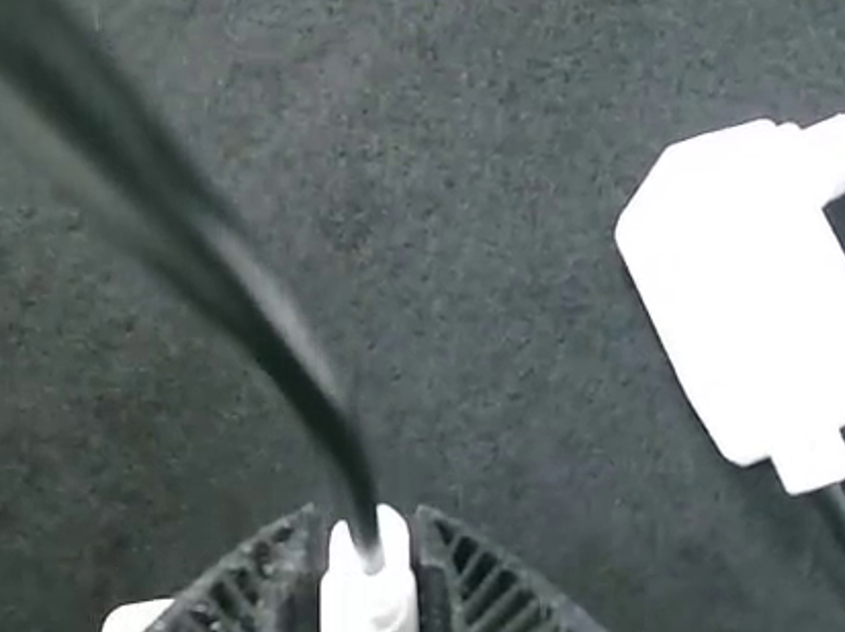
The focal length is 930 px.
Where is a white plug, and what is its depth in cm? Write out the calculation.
Pixel: (741, 271)
Opposite edges: (730, 461), (784, 126)
Span in the image = sqrt((784 - 730)^2 + (461 - 126)^2) = 339 px
Physical span ≈ 5.3 cm
Distance from the camera = focal length * physical span / span in the image = 930 * 5.3 / 339 = 14.5 cm
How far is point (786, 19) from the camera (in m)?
0.178
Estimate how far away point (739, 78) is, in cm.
17.5
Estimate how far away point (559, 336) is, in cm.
16.3
